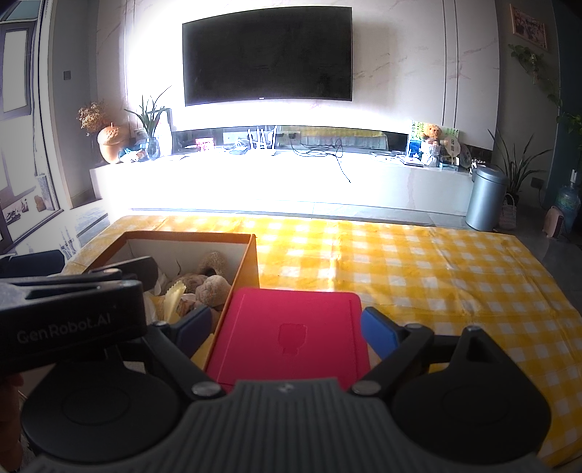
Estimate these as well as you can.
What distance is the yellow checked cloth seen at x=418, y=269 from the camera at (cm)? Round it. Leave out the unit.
46
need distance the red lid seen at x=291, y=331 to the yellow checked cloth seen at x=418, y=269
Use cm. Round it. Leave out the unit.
34
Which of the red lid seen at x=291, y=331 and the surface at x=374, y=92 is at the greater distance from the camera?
surface at x=374, y=92
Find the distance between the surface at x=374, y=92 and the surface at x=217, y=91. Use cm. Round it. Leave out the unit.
107
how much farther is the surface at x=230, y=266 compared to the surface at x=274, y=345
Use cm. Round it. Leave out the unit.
17
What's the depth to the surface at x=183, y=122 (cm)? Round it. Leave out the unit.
185
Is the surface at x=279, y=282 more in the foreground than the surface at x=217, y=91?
Yep.
